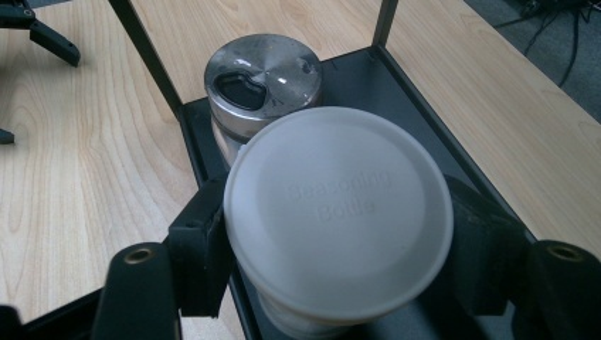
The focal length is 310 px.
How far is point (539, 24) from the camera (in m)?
1.402
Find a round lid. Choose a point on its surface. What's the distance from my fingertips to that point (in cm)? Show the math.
Where the fingertips would meet: at (324, 194), depth ≈ 11.2 cm
Round lid: at (339, 208), depth ≈ 7.5 cm
Forward = object depth - fingertip depth = 7.5 - 11.2 = -3.7 cm
Right of the fingertips ≈ 0.1 cm
Down from the fingertips ≈ 0.1 cm
Distance = √(forward² + right² + down²) = √((-3.7)² + 0.1² + 0.1²) = 3.7 cm
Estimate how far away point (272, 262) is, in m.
0.067
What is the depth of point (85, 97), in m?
0.284
